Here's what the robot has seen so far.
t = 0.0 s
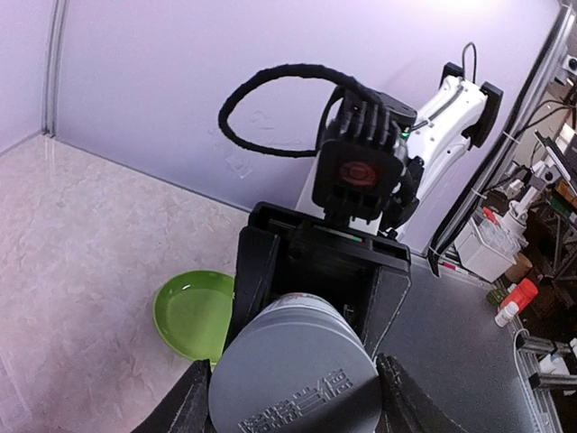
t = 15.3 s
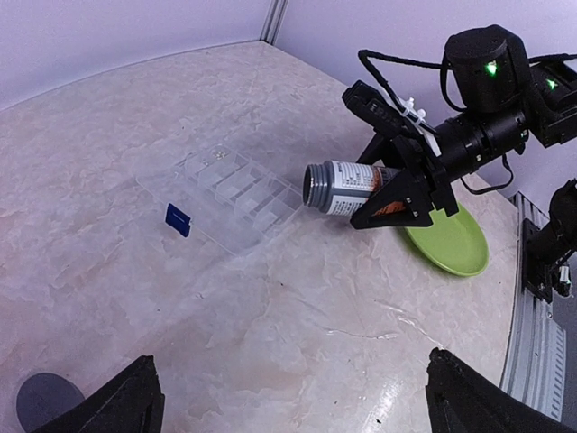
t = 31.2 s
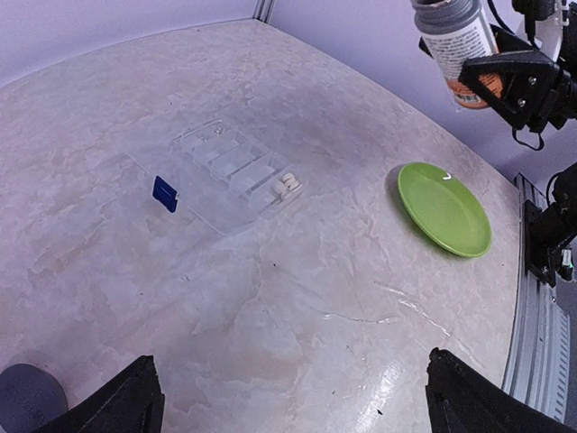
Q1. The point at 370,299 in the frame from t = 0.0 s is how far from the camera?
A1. 15.2 centimetres

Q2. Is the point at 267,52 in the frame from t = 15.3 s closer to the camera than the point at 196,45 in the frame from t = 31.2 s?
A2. no

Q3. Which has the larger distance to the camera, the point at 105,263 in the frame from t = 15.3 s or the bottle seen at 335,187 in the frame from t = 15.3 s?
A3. the bottle seen at 335,187 in the frame from t = 15.3 s

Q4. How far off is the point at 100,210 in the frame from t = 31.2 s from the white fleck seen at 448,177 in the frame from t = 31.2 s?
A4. 42.6 centimetres

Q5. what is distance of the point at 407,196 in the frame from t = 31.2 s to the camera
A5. 36.6 centimetres

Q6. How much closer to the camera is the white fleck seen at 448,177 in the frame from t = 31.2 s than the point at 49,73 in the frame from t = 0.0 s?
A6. 14.1 centimetres

